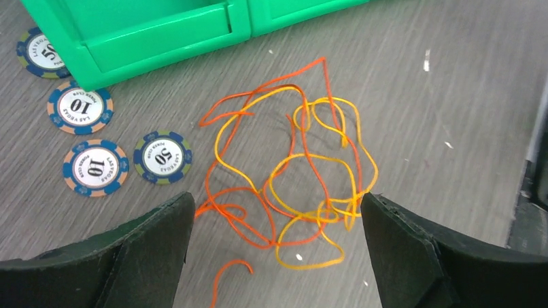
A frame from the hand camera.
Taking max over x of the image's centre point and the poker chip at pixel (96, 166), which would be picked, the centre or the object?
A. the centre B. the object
A
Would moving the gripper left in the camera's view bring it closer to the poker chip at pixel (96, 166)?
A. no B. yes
B
